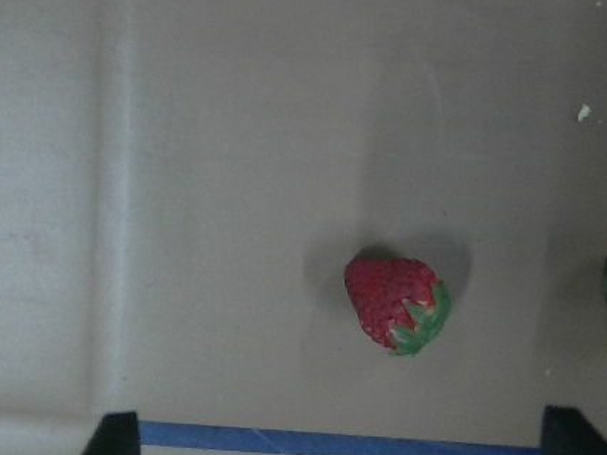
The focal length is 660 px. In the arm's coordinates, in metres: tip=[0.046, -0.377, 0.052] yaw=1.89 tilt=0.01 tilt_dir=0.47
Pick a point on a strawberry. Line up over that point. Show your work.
Strawberry: at (400, 301)
Going straight down, the gripper lands at: (321, 317)
Error right in the picture ≈ 0.025 m
Error up in the picture ≈ 0.014 m
Picture right, in the arm's axes = (cos(yaw), sin(yaw)) = (cos(1.89), sin(1.89)) = (-0.314, 0.949)
Picture up, in the arm's axes = (-sin(yaw), cos(yaw)) = (-0.949, -0.314)
Move = error right × picture right + error up × picture up = 0.025 × (-0.314, 0.949) + 0.014 × (-0.949, -0.314) = (-0.021, 0.019) m
Goal = tip + move = (0.046, -0.377) + (-0.021, 0.019) = (0.025, -0.358) m
Distance to move = √((-0.021)² + 0.019²) = 0.028 m
Lined up already (within 0.02 m)? 0.028 ≥ 0.02, so no
